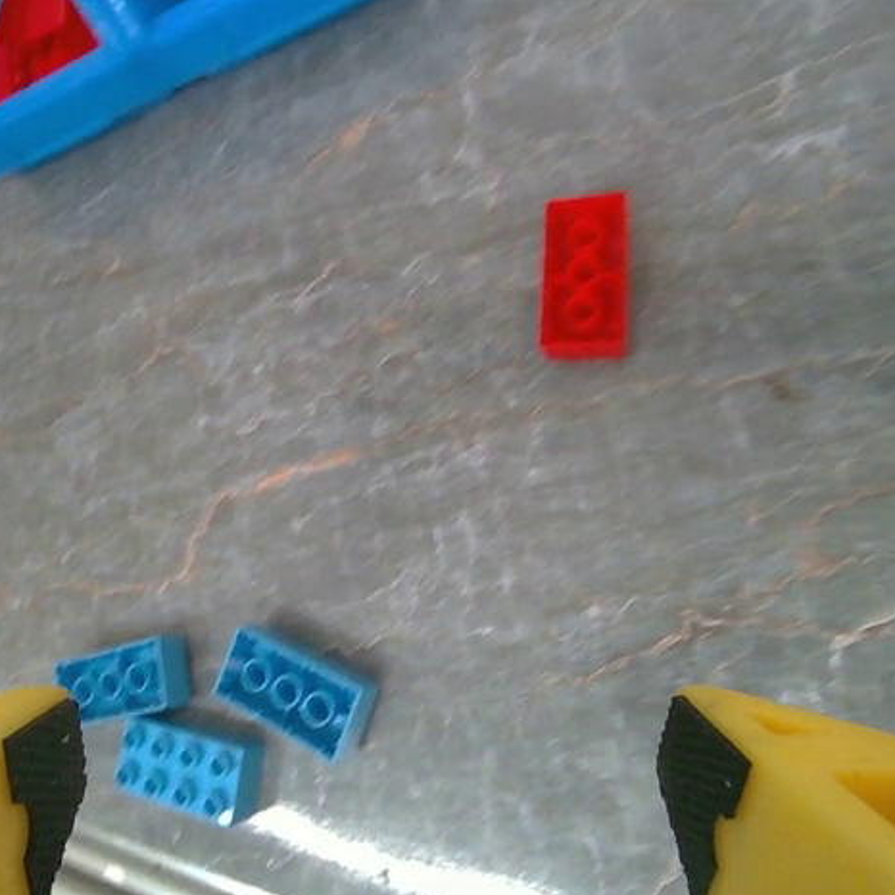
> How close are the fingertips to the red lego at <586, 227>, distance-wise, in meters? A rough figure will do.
Roughly 0.26m
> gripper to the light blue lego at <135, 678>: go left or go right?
Left
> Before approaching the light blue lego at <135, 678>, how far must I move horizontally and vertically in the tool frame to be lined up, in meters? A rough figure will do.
0.11m to the left, 0.18m down
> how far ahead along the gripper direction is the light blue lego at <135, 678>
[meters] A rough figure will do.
Roughly 0.19m
